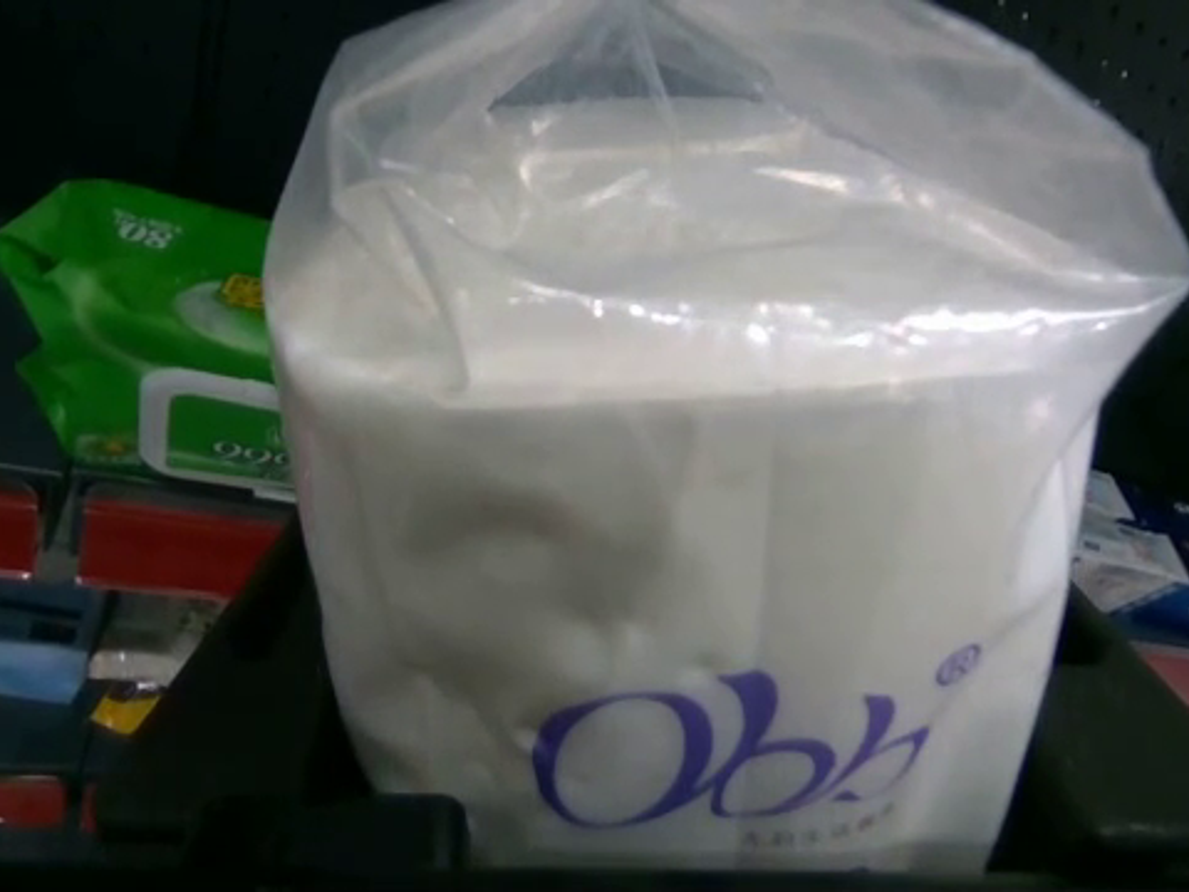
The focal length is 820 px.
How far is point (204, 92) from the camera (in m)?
0.466
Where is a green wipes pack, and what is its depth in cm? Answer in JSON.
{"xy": [130, 261], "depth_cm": 26.6}
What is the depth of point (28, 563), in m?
0.328
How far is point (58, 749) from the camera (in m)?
0.627
